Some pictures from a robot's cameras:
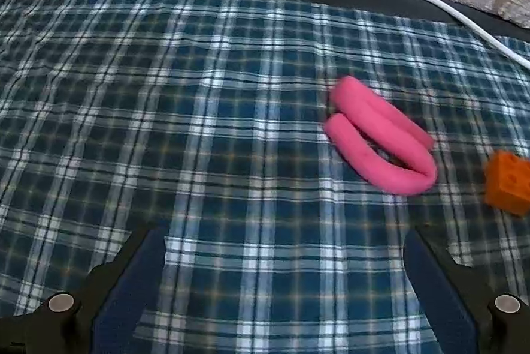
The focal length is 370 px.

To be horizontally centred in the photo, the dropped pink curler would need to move left.
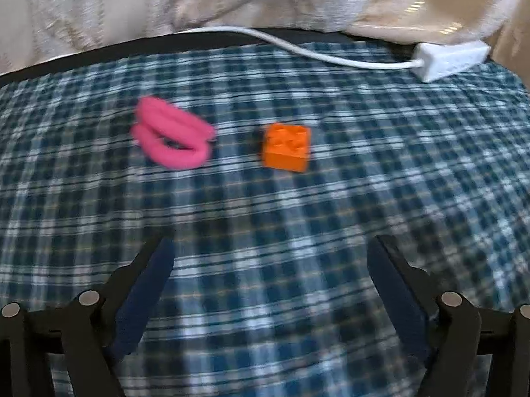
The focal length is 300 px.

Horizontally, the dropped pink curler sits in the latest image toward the left.
